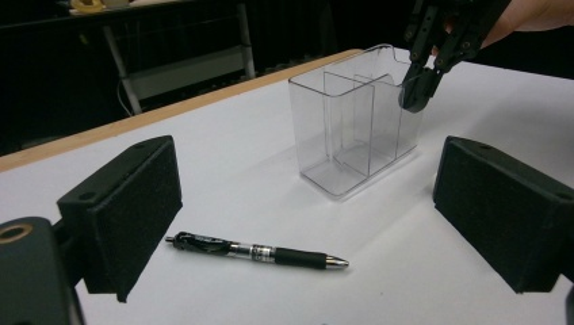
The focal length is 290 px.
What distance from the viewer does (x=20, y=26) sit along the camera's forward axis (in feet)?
2.959

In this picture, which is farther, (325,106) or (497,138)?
(497,138)

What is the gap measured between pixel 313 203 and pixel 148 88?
171.9cm

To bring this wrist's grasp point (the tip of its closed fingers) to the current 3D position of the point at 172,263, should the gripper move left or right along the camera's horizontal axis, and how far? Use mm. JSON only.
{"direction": "left", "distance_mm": 101}

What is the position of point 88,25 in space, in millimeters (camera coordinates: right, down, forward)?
(-673, -468, 988)

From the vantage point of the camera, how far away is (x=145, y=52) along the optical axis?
1.890 meters

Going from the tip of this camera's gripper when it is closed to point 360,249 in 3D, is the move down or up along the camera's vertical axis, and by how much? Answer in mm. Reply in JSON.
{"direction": "down", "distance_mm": 67}

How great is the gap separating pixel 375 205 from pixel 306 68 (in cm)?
46.1

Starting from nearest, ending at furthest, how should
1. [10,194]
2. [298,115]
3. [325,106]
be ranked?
[325,106] → [298,115] → [10,194]

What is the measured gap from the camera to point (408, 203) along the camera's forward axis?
0.269 metres

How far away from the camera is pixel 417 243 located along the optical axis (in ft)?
0.764

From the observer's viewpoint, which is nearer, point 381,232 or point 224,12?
point 381,232

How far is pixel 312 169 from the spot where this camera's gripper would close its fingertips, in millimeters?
177

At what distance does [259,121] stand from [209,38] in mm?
1928

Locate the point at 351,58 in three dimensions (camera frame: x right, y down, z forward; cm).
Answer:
(6.3, -10.2, 28.8)

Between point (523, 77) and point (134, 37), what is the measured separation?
1998 millimetres

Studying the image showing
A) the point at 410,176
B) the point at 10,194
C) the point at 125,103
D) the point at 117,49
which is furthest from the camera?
the point at 125,103

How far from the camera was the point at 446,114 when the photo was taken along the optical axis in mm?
400

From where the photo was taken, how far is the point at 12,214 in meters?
0.294

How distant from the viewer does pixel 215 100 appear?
1.797ft

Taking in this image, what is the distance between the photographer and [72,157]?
0.380 m

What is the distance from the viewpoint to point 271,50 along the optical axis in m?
2.603

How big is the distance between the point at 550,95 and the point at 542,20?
206 mm

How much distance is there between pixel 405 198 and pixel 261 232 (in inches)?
5.39

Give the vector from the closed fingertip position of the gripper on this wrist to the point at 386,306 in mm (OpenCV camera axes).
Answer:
(56, 93, 82)

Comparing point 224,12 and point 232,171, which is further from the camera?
point 224,12

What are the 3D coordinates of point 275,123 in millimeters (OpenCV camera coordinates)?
(-16, -55, 414)
